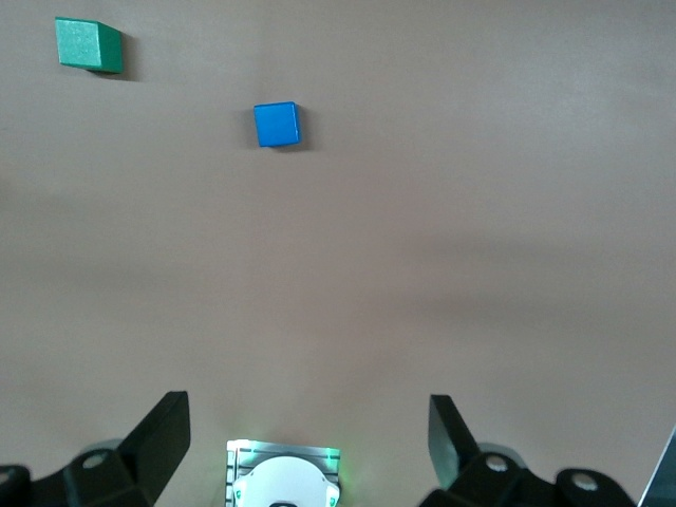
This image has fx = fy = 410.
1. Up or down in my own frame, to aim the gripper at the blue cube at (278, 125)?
Up.
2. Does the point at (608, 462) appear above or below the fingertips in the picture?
Below.
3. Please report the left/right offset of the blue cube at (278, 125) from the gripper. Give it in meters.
Left by 0.062 meters.
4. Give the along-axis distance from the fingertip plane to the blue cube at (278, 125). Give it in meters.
0.356 meters.
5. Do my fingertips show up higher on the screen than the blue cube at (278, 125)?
No.
